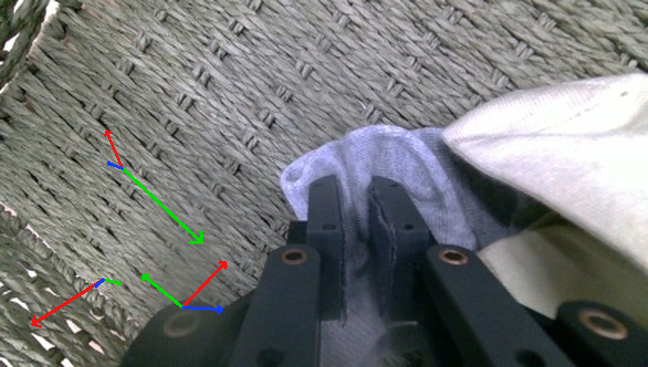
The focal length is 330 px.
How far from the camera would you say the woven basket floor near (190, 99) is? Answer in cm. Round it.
Approximately 12 cm.
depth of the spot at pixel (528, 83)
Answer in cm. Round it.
Approximately 11 cm.
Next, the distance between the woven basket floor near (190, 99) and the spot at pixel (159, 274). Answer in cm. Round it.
Approximately 7 cm.
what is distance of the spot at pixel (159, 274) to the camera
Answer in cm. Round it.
Approximately 13 cm.
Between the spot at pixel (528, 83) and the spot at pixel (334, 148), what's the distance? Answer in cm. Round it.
Approximately 7 cm.
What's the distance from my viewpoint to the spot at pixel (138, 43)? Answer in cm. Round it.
Approximately 12 cm.
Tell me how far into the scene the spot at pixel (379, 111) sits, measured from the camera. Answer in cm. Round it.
Approximately 11 cm.
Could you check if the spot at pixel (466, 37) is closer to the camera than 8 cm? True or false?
False.
